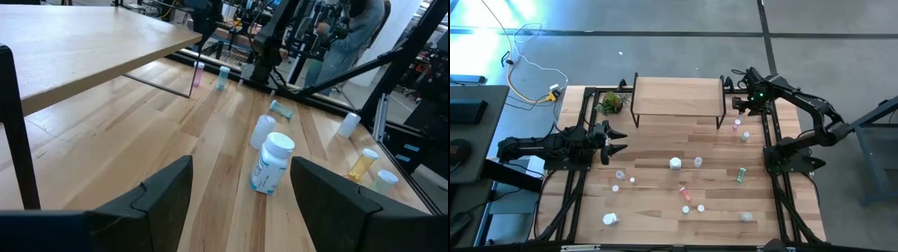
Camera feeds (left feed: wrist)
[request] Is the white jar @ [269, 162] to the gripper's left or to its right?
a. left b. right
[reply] b
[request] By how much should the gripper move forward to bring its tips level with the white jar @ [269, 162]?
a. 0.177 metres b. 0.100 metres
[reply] a
